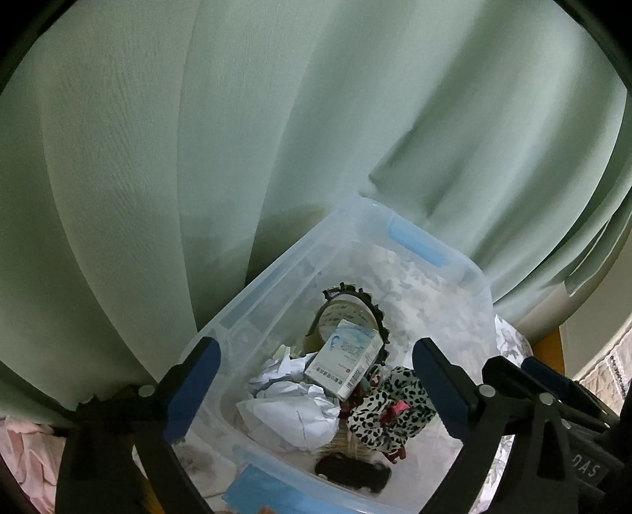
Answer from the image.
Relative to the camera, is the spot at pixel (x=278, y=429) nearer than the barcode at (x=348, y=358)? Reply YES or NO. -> YES
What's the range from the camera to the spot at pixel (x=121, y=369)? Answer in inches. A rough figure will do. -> 9 inches
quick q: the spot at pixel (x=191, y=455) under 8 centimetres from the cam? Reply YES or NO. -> NO
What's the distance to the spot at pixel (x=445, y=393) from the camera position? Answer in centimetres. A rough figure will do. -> 7 centimetres
